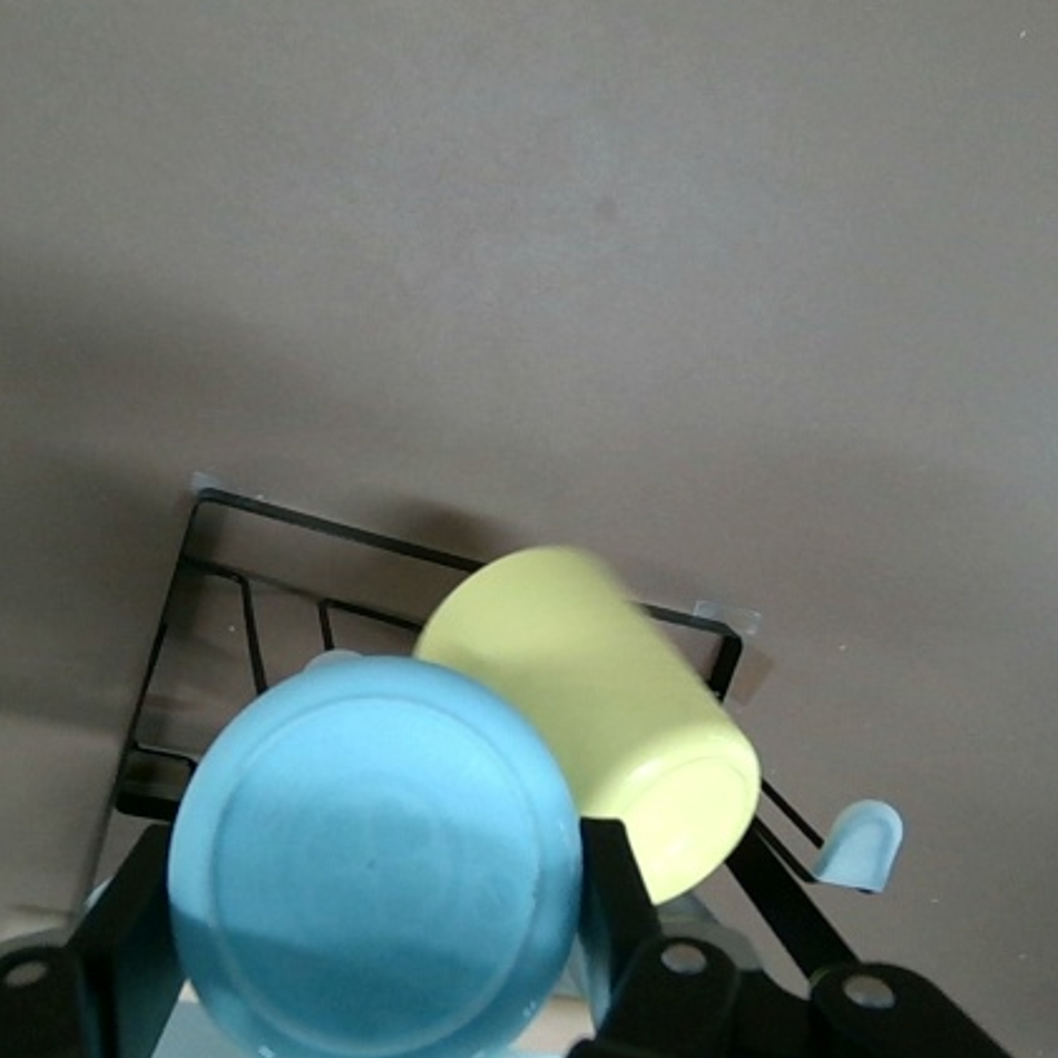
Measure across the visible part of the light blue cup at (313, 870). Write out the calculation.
True span ≈ 5.8 cm
Edges: (169, 870), (579, 870)
Apparent span = 579 - 169 = 410 px
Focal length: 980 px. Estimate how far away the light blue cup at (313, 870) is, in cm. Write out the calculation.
Distance from the camera = focal length · true span / apparent span = 980 · 5.8 / 410 = 13.9 cm
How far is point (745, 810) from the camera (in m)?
0.27
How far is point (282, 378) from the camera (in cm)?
35.8
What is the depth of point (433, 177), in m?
0.35
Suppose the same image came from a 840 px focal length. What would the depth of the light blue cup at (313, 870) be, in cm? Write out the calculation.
Distance from the camera = focal length · true span / apparent span = 840 · 5.8 / 410 = 11.9 cm
